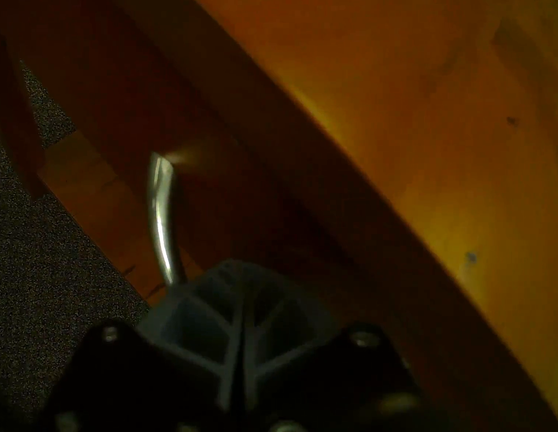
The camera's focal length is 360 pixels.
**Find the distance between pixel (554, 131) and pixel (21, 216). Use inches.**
26.2 in.

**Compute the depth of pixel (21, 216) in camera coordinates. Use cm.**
53.1 cm.

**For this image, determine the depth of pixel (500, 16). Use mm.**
99 mm.

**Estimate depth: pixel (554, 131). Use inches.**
3.6 in.

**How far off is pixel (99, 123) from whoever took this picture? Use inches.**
4.8 in.

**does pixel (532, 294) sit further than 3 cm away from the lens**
Yes.

